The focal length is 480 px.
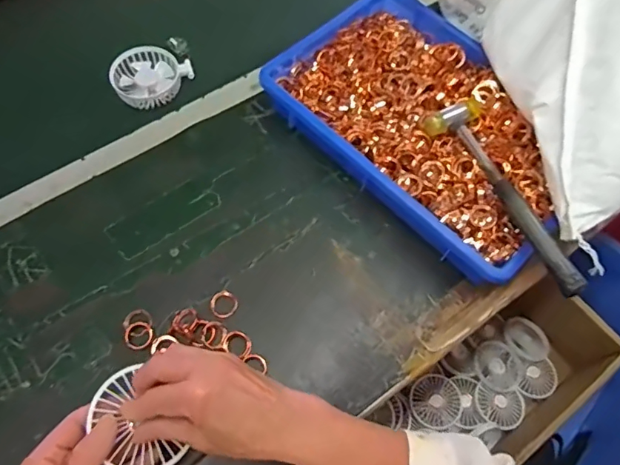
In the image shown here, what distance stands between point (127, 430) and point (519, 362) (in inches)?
26.99

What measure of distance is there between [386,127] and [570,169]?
19.8cm

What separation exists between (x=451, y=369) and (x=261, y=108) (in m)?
0.562

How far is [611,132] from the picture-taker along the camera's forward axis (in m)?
0.448

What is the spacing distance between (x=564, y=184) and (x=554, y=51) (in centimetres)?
14.0

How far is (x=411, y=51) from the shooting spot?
605 mm

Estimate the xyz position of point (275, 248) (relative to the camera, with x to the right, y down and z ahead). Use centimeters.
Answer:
(-3.9, 1.8, 54.1)

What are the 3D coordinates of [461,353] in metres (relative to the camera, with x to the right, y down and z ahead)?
(0.276, 0.220, 0.863)

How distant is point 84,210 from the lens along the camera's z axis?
1.806 feet

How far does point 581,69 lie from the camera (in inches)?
18.02

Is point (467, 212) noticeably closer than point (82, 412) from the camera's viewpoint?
No

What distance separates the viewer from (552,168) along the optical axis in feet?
1.569

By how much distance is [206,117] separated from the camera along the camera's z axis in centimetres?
60.7

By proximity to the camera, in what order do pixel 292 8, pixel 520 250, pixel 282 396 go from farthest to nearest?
pixel 292 8, pixel 520 250, pixel 282 396

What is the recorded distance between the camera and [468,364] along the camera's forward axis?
2.770 feet

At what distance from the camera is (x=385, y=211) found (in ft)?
1.884

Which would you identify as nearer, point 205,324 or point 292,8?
point 205,324

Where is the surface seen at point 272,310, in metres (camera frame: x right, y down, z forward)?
(-0.040, 0.084, 0.513)

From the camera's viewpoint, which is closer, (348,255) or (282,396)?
(282,396)

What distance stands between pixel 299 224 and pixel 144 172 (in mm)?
199

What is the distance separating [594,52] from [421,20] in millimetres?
244

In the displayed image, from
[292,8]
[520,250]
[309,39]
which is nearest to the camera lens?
[520,250]

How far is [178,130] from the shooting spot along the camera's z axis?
1.957ft
